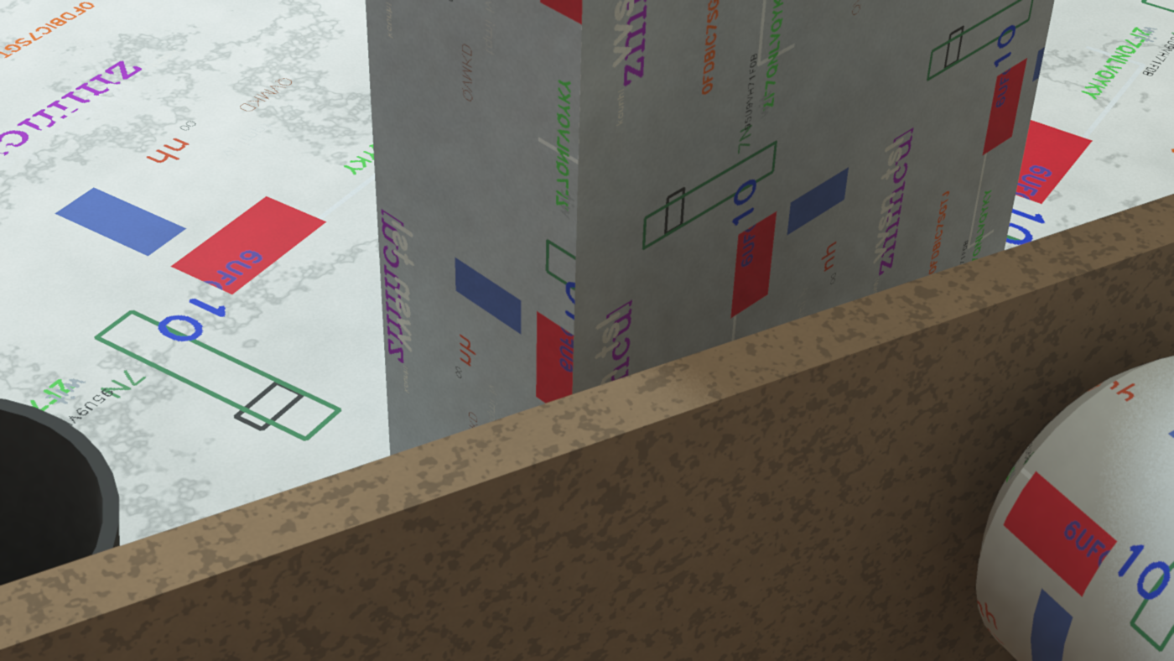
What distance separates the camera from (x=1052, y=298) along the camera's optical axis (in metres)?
0.38

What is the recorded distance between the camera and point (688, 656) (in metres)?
0.39

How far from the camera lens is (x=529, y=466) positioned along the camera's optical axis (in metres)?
0.33

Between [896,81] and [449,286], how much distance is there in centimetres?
11.5

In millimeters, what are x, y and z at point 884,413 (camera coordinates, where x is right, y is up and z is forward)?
(57, -16, 371)

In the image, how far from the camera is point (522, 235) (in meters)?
0.40

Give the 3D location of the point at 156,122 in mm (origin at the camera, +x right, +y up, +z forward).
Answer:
(-139, 67, 626)

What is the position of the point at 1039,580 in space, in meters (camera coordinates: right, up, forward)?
(0.085, -0.047, 0.364)

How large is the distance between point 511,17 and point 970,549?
0.495 ft

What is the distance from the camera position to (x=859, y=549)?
39.4cm

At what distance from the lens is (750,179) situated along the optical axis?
425 mm

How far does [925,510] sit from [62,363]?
254 millimetres

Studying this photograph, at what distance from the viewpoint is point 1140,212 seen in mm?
393

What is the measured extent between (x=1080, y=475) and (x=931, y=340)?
1.47 inches

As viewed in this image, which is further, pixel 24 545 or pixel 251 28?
pixel 251 28

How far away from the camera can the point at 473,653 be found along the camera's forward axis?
35.3cm

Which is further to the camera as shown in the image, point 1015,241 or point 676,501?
point 1015,241

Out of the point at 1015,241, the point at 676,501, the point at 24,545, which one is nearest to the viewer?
the point at 676,501

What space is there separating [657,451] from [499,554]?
0.03 meters

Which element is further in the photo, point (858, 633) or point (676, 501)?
point (858, 633)

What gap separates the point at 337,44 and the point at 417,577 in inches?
14.40

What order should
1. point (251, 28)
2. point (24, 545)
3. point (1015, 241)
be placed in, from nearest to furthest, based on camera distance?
point (24, 545), point (1015, 241), point (251, 28)

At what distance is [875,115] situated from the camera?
451mm
